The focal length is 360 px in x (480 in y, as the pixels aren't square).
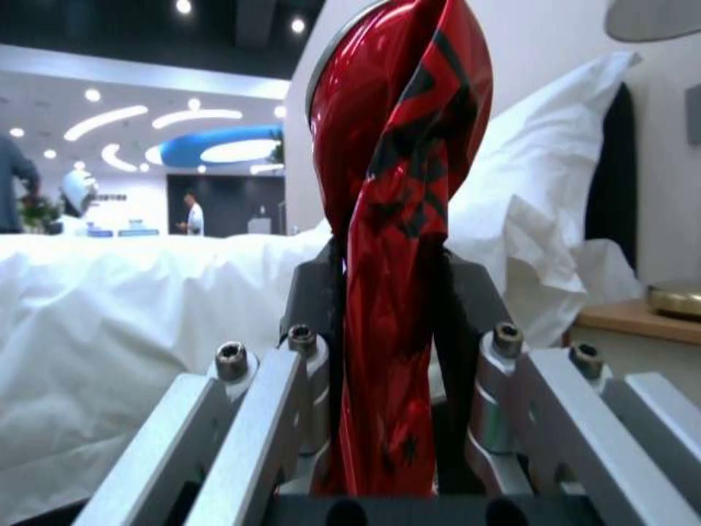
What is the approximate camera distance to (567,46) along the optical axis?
93.2cm

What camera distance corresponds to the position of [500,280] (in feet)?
1.539

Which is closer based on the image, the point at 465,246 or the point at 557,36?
the point at 465,246

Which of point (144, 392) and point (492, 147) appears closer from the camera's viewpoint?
point (144, 392)

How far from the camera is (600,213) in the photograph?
2.601 ft

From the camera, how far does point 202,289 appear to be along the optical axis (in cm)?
42.6

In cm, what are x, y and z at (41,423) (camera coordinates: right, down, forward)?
(-31.1, 12.0, 35.7)

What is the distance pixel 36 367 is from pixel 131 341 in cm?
8.7

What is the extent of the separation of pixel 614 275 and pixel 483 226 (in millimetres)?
461

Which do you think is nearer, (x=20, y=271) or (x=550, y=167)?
(x=20, y=271)

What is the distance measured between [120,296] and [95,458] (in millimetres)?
128

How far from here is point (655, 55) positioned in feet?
2.481

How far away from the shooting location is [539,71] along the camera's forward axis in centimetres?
101.0

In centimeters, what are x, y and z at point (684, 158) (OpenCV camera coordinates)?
(68.2, -16.2, 71.7)

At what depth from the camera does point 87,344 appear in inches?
14.77

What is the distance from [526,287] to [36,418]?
587 mm

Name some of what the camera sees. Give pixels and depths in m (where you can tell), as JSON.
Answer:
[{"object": "can", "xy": [394, 218]}, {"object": "pillow", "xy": [540, 183], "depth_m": 0.745}]

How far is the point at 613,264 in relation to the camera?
29.66 inches
